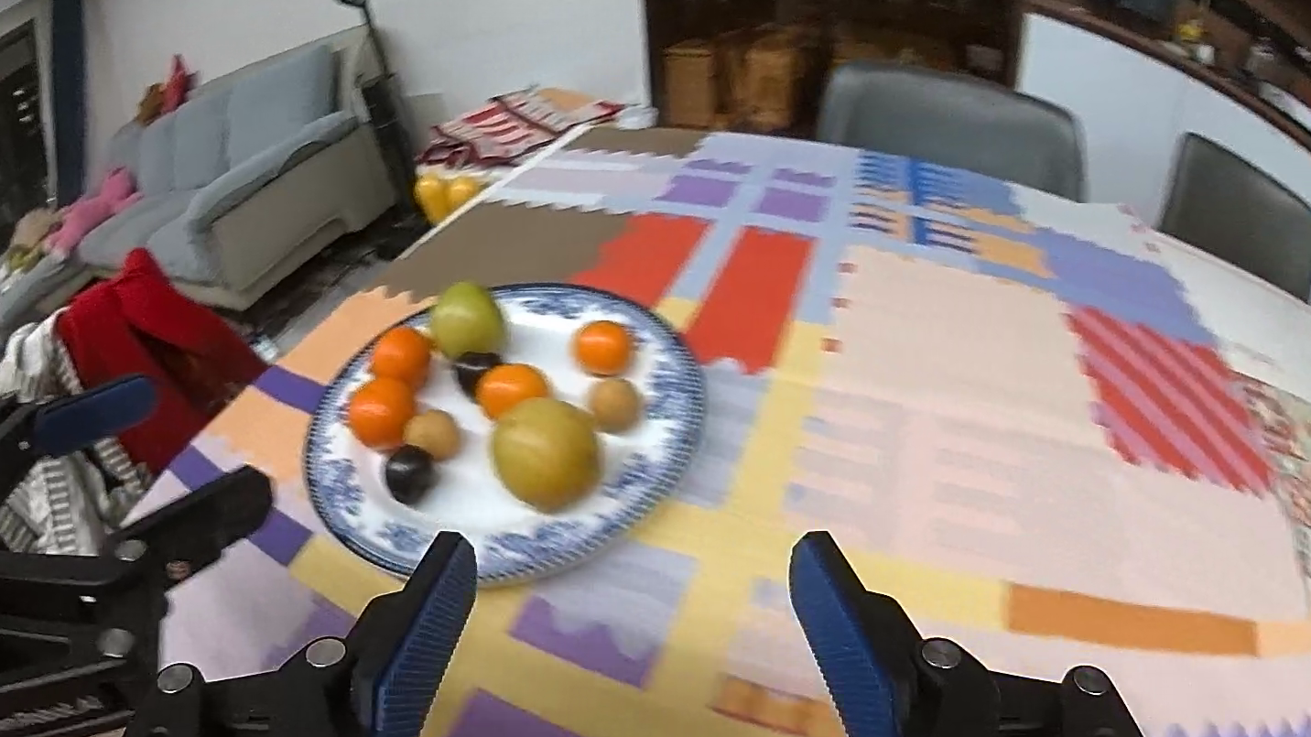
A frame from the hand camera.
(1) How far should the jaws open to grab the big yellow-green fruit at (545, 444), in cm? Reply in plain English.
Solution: For the big yellow-green fruit at (545, 444), the width is 4.6cm.
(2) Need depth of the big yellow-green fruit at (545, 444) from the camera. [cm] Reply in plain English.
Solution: The big yellow-green fruit at (545, 444) is at a depth of 22.7cm.
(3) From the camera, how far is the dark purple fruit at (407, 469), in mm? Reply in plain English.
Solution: Seen from the camera, the dark purple fruit at (407, 469) lies at a depth of 246mm.
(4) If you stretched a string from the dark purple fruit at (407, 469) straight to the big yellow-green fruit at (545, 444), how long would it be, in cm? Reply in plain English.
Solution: As the crow flies, the dark purple fruit at (407, 469) to the big yellow-green fruit at (545, 444) is 7.3cm.
